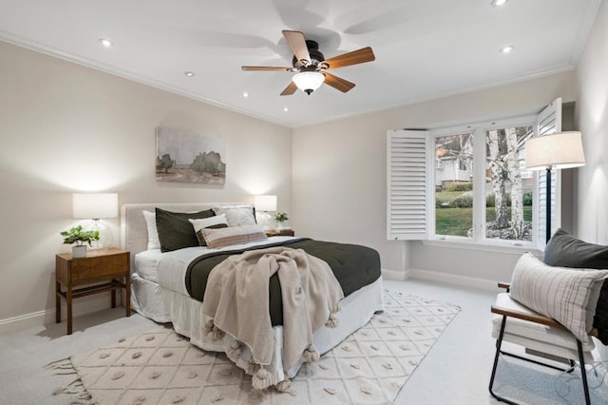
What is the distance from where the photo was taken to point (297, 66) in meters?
2.67

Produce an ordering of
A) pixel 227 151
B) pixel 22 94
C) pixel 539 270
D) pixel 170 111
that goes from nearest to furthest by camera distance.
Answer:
1. pixel 539 270
2. pixel 22 94
3. pixel 170 111
4. pixel 227 151

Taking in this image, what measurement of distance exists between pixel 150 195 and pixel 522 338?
3.95 meters

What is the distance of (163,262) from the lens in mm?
2842

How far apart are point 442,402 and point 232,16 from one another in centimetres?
316

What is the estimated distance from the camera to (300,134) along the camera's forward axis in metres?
5.66

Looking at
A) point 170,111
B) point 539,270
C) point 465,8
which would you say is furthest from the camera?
point 170,111

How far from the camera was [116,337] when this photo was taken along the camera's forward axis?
2.61 meters

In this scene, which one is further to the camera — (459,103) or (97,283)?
(459,103)

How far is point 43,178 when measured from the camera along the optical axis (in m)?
2.88

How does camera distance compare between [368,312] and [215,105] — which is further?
[215,105]

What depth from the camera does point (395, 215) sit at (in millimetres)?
4383

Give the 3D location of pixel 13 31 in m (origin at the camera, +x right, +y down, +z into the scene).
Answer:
(-2.59, -1.52, 2.58)

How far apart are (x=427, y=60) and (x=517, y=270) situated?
7.38ft

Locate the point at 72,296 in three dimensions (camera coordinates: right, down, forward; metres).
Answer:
(-2.21, 0.89, 2.76)

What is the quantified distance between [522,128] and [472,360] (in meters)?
3.14

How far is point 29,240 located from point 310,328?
2.86 meters

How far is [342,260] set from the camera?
8.68 feet

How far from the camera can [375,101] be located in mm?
4320

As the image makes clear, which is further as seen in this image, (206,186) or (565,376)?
(206,186)

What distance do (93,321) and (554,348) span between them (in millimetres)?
3814

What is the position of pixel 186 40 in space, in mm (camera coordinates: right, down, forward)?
(-1099, -1518, 2709)

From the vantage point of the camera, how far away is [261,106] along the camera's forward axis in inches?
180
